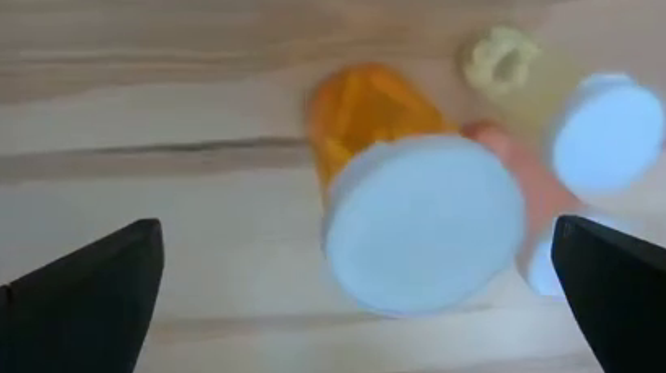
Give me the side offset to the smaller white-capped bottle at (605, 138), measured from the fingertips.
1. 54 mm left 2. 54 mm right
2.
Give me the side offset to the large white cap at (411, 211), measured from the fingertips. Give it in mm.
11 mm right
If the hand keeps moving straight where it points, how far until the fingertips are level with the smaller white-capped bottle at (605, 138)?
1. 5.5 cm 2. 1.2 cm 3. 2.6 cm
2.
